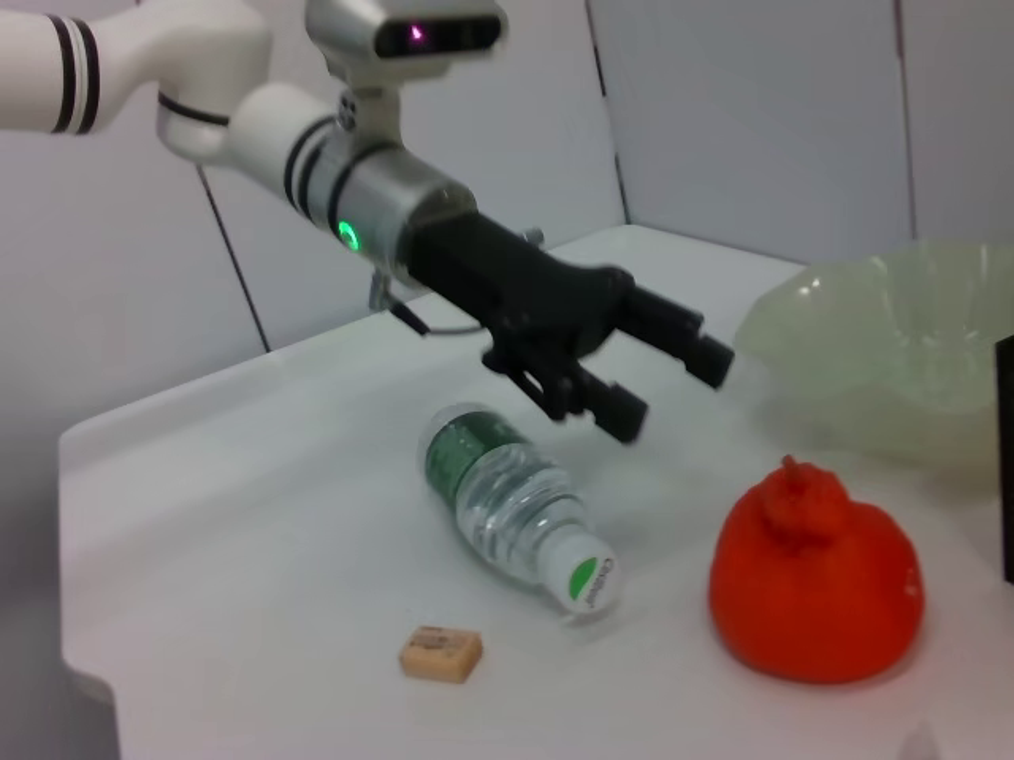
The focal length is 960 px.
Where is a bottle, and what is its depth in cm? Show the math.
Pixel: (515, 505)
Endpoints: (479, 553), (562, 470)
Span in pixels = sqrt((562 - 479)^2 + (553 - 470)^2) = 117 px
Real span: about 5.8 cm
Distance = focal length * real span / span in pixels = 960 * 5.8 / 117 = 47.6 cm
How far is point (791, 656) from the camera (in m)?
0.369
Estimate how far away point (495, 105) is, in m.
0.943
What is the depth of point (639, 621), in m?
0.438
